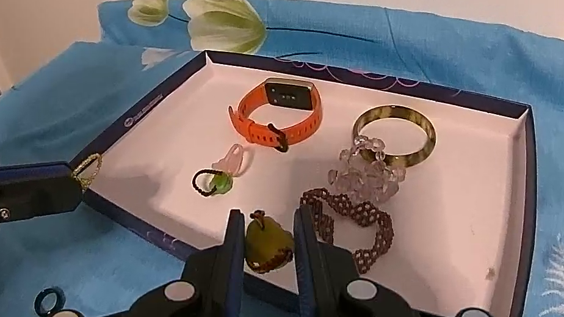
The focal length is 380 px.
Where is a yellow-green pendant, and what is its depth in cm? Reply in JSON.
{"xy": [268, 244], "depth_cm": 11.7}
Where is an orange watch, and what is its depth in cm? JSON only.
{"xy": [280, 112], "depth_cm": 30.7}
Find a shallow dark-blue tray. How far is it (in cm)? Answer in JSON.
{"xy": [524, 213], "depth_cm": 17.2}
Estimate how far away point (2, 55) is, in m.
1.064
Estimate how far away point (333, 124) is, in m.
0.285
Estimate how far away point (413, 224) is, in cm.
20.5
